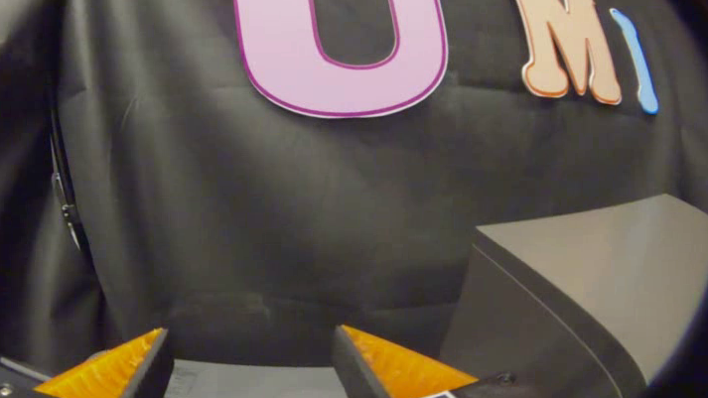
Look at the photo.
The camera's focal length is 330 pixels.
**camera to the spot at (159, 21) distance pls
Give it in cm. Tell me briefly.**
Approximately 21.7 cm.

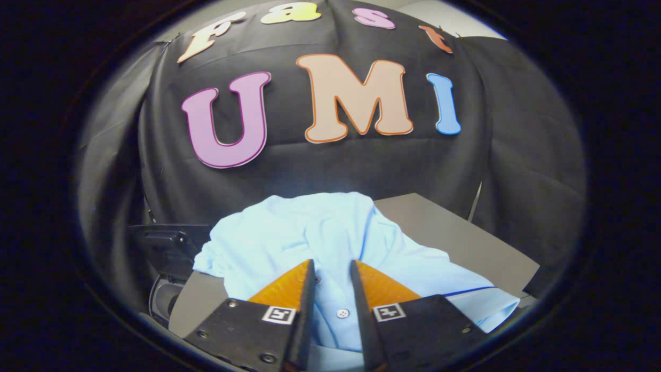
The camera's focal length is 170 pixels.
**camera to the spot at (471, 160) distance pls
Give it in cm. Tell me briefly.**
Approximately 56.0 cm.

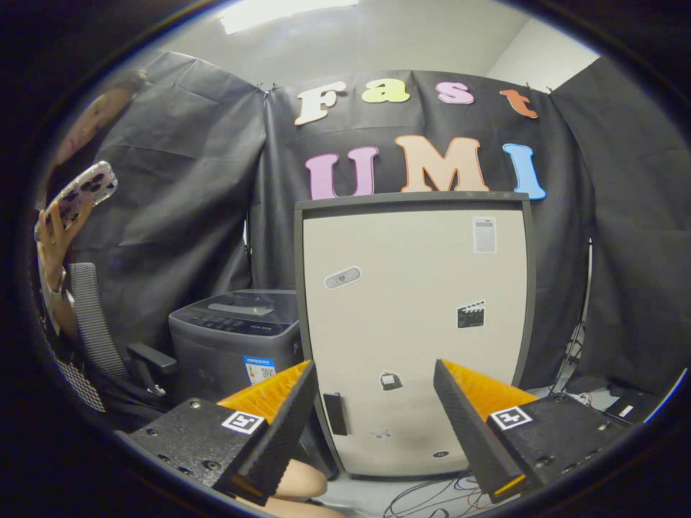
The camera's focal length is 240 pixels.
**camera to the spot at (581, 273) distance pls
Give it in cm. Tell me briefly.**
Approximately 59.6 cm.

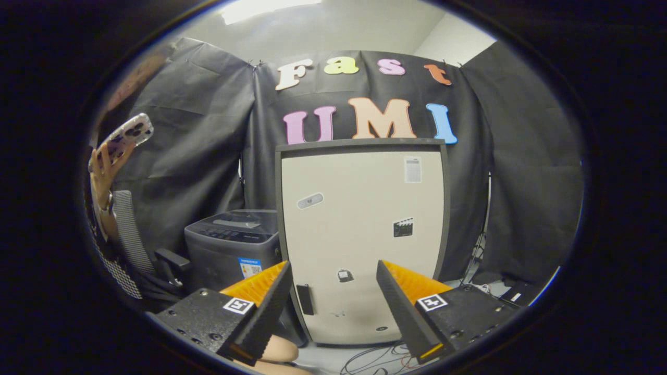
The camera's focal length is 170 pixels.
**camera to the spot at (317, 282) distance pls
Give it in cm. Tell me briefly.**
Approximately 39.0 cm.

